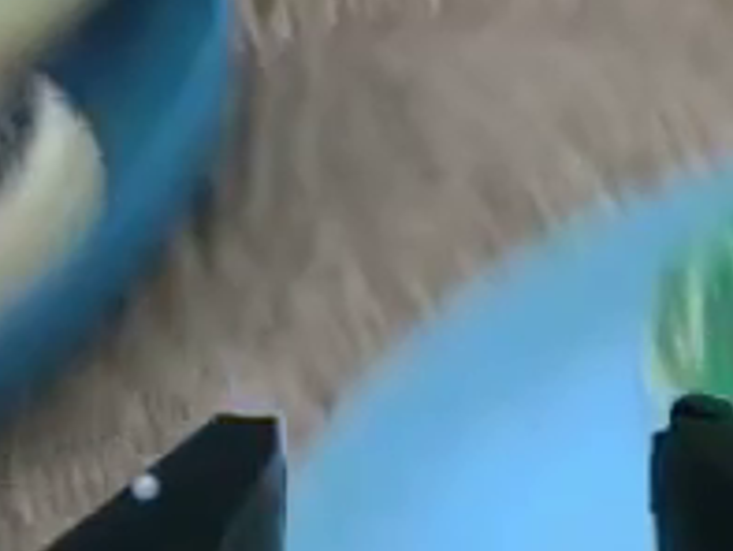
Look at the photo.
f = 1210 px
The 3D distance between the point at (329, 467) and the point at (370, 195) comes to 3.5 in.
The camera sees the point at (682, 504) at a depth of 3.8 in.
The point at (94, 206) lies at roughly 10.5 in from the camera.
The point at (478, 403) lies at roughly 7.6 in from the camera.
